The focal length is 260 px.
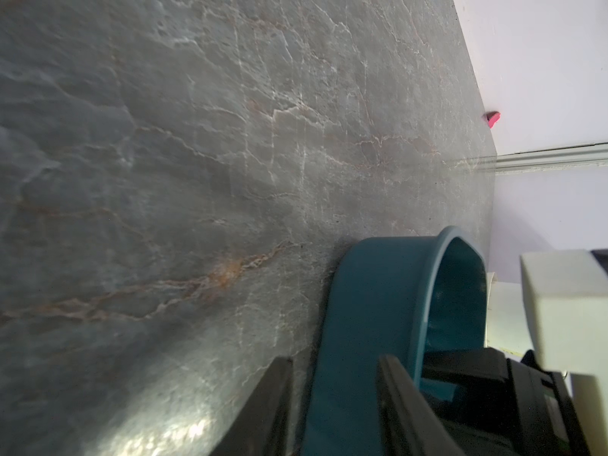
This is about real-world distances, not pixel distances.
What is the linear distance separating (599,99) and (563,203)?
23.2 centimetres

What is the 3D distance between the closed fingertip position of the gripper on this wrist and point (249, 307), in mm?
46

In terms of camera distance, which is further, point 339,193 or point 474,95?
point 474,95

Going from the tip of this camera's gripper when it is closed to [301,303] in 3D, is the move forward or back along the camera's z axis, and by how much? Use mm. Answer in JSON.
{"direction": "forward", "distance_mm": 48}

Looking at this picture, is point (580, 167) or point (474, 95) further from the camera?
point (580, 167)

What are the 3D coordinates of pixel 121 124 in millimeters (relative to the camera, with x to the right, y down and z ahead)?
(-57, -31, 87)

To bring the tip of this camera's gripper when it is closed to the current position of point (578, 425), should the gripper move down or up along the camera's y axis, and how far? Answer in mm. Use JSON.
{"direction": "down", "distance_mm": 28}

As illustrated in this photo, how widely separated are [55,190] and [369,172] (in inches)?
6.42

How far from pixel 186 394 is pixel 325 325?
0.073 m

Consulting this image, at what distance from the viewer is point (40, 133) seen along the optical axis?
2.97 inches

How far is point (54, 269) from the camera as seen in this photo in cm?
7.9

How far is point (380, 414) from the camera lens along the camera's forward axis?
0.078 metres

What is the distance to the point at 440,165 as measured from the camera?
29.6 cm

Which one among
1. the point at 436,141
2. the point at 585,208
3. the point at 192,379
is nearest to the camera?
the point at 192,379

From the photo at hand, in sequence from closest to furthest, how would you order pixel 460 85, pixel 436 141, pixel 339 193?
pixel 339 193 → pixel 436 141 → pixel 460 85

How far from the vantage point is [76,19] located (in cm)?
7.9

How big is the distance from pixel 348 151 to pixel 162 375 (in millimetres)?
144

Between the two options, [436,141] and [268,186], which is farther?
[436,141]

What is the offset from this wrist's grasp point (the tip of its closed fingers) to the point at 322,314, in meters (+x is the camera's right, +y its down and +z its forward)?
(0.001, 0.000, 0.061)

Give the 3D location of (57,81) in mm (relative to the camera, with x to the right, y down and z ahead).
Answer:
(-67, -38, 77)

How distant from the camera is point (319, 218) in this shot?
15.1 centimetres

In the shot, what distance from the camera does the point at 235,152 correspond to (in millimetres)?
113

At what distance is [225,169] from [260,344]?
78 millimetres

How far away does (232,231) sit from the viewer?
0.114 metres

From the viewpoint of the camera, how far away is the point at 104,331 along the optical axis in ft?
0.284

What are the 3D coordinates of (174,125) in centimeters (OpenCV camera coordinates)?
(-4.6, -3.4, 9.7)
